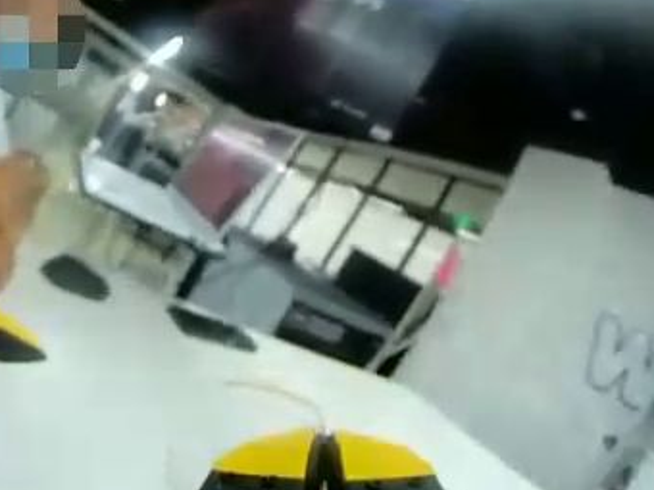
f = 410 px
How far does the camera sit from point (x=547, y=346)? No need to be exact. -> I'd say 236 cm.
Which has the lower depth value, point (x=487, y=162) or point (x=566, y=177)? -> The nearer one is point (x=566, y=177).
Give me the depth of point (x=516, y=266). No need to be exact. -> Roughly 269 cm from the viewpoint.
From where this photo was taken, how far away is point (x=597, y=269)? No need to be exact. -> About 234 cm.
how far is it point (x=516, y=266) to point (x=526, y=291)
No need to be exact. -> It comes to 20 cm.
